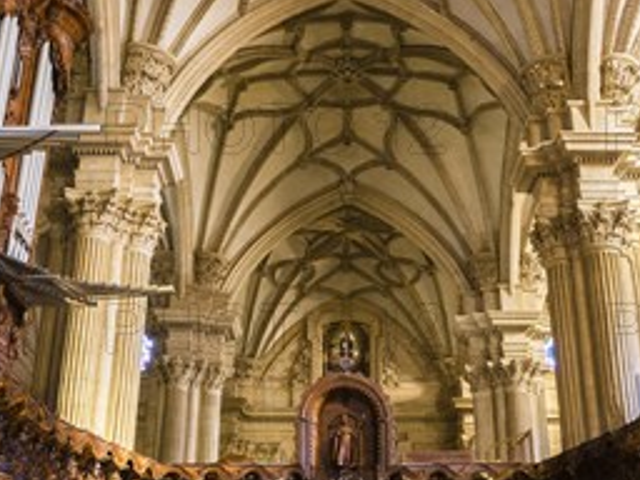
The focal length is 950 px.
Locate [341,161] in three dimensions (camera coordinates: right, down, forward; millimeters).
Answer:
(569, -2084, 24785)

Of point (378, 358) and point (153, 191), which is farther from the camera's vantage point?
point (378, 358)

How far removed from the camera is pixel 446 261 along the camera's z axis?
24.2 metres

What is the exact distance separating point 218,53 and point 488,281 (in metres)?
9.32

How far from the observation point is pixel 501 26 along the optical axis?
53.7ft

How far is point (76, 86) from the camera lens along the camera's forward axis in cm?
1488

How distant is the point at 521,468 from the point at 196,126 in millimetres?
11757

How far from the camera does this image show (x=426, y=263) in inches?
1150

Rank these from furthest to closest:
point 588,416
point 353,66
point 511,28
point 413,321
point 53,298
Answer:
point 413,321 > point 353,66 > point 511,28 > point 588,416 > point 53,298

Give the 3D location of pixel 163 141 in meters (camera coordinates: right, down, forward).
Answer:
(-2.44, -1.56, 14.87)

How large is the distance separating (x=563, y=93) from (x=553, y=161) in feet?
3.93

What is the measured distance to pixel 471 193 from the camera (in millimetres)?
23331

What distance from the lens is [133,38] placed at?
15.4 meters

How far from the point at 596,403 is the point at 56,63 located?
8.54 meters

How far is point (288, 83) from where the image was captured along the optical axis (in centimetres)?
2198

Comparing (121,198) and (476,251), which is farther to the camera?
(476,251)

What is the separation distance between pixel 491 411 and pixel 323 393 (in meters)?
8.10

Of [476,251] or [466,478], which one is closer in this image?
[466,478]

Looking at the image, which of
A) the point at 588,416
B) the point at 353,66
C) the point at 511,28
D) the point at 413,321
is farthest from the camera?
the point at 413,321

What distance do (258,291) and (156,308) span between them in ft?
26.0

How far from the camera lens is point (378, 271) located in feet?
101

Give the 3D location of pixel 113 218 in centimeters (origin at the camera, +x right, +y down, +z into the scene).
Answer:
(-298, -32, 1380)

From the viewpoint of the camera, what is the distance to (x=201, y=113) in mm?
21770
